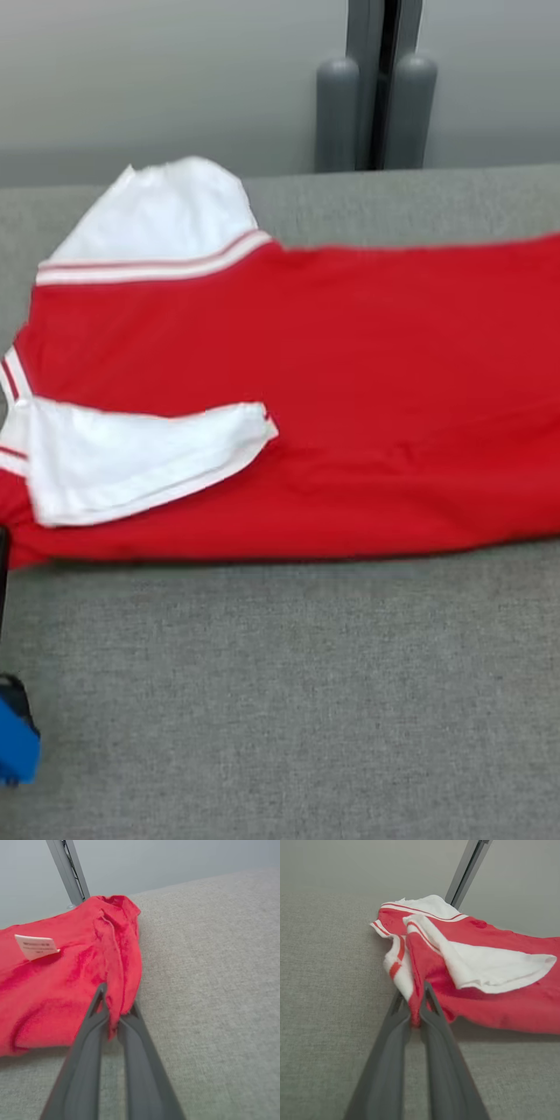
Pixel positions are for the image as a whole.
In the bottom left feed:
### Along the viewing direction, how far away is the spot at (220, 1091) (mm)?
It's about 107 millimetres away.

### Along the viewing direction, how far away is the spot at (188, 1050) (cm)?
About 12.2 centimetres.

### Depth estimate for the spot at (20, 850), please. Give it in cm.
44.1 centimetres, roughly.

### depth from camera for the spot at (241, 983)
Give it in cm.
Its depth is about 15.2 centimetres.

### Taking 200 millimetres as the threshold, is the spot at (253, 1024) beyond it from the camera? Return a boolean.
False

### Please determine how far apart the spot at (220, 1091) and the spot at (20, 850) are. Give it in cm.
My estimate is 62.7 centimetres.

